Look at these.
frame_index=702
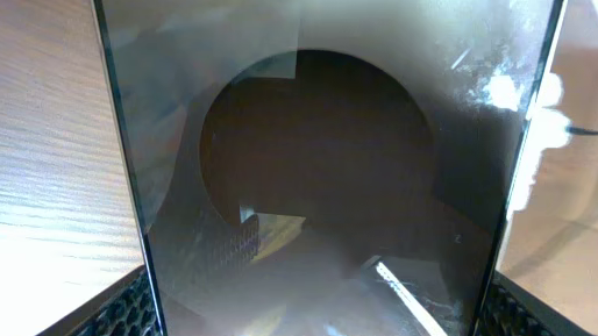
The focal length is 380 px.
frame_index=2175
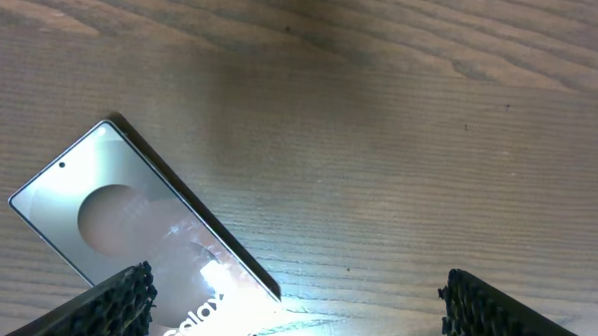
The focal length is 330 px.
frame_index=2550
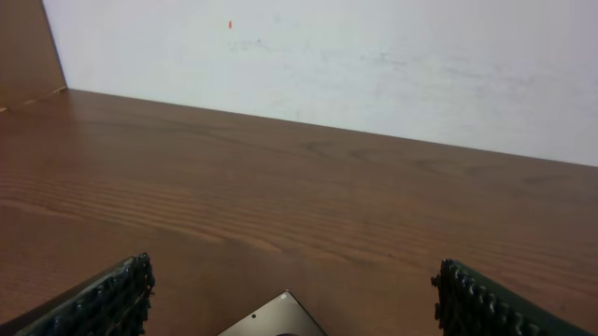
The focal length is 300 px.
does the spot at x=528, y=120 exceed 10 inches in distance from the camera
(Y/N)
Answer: Y
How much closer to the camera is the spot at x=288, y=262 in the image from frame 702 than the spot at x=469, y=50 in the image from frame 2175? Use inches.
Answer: 6 inches
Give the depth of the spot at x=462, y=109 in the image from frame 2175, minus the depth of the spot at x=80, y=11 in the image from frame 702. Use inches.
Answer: 2 inches
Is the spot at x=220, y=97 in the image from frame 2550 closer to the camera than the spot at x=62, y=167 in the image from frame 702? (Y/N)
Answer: N
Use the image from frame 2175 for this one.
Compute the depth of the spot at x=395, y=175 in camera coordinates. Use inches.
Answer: 9 inches
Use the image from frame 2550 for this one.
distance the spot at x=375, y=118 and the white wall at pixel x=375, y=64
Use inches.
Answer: 4 inches
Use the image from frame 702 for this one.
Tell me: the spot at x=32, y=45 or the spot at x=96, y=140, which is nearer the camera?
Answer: the spot at x=32, y=45
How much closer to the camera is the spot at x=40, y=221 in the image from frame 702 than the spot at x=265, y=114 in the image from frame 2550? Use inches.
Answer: 16 inches
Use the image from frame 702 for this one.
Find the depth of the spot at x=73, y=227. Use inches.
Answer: 9 inches
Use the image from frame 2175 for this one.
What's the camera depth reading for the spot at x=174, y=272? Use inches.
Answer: 8 inches
